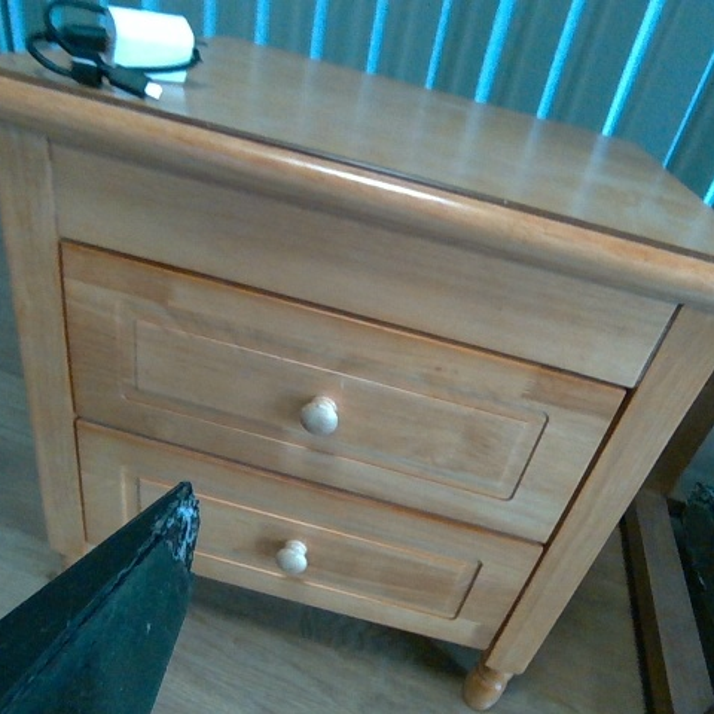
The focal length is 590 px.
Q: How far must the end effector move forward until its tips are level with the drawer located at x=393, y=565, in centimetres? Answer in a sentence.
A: Only counting the approach direction, the drawer located at x=393, y=565 is forward of the fingertip plane by 26.1 centimetres.
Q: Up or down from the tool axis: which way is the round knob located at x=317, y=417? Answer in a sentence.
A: In gripper coordinates, the vertical direction toward the round knob located at x=317, y=417 is down.
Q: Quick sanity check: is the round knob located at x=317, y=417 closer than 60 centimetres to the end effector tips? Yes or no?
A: Yes
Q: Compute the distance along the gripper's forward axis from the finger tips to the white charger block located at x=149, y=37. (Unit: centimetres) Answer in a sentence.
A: Depth-wise, along the approach, the white charger block located at x=149, y=37 lies in front of the fingers by 31.2 centimetres.
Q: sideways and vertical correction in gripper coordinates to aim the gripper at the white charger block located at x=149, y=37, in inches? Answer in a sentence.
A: To line the gripper up with the white charger block located at x=149, y=37 in its own frame, it should move 5.7 inches left and 2.5 inches up.
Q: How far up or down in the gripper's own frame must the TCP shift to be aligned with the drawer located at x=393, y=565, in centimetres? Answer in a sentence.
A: The TCP, moving up or down in the gripper frame to center on the drawer located at x=393, y=565, needs to go 31.6 centimetres down.
